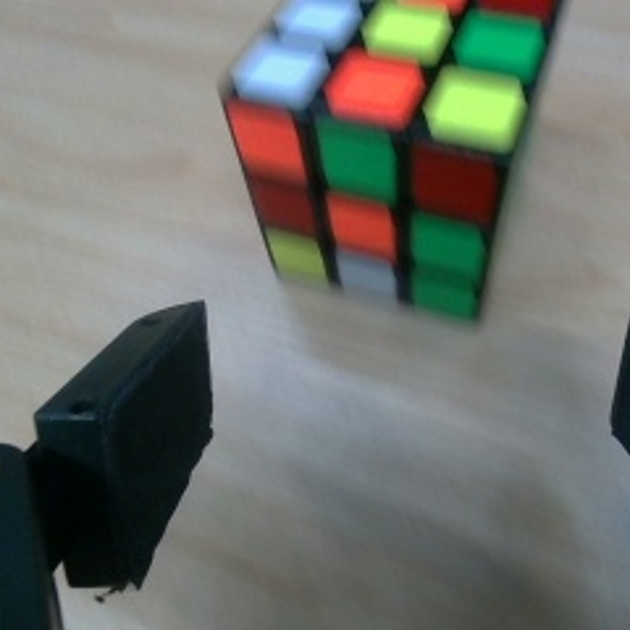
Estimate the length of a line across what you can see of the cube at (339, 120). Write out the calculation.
Physical size: about 5.3 cm
Endpoints: (223, 94), (509, 160)
Apparent size = sqrt((509 - 223)^2 + (160 - 94)^2) = 294 px
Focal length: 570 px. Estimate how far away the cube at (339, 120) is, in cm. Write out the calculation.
Distance from the camera = focal length * physical size / apparent size = 570 * 5.3 / 294 = 10.3 cm
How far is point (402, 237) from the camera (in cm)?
12.0
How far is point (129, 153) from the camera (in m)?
0.182
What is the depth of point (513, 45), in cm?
10.6
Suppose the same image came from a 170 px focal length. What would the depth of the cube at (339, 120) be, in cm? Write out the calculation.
Distance from the camera = focal length * physical size / apparent size = 170 * 5.3 / 294 = 3.1 cm
